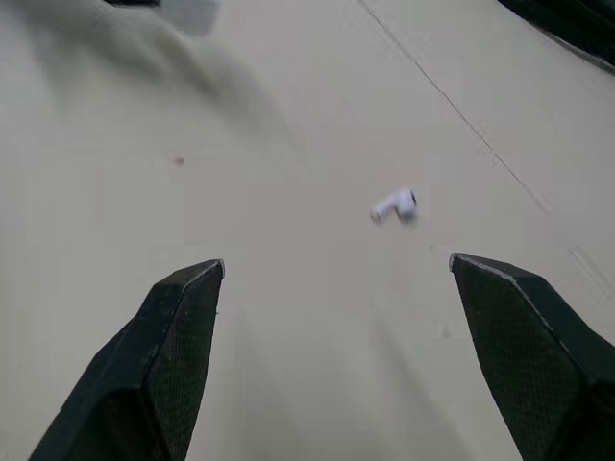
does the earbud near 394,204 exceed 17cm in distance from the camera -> Yes.
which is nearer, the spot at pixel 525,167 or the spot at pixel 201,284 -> The spot at pixel 201,284.
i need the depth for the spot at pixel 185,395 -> 7.1cm.
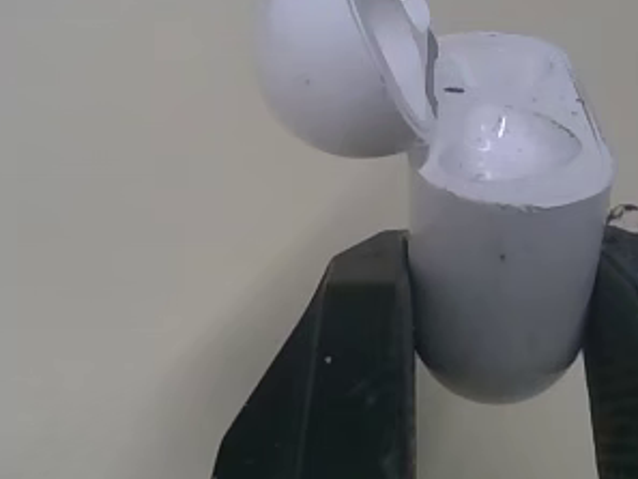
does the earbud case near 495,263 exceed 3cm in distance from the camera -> Yes.
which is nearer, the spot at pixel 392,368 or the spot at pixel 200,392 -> The spot at pixel 392,368.
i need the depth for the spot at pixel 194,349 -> 16.5cm.
